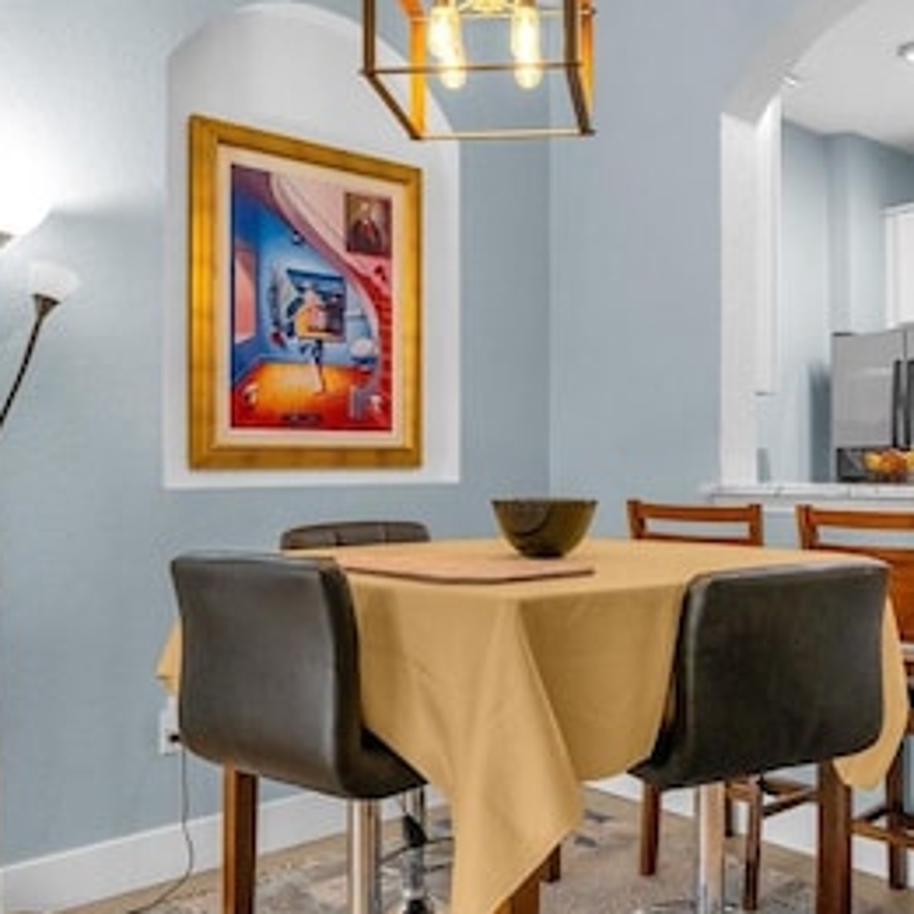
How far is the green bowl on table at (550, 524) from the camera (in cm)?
207.5
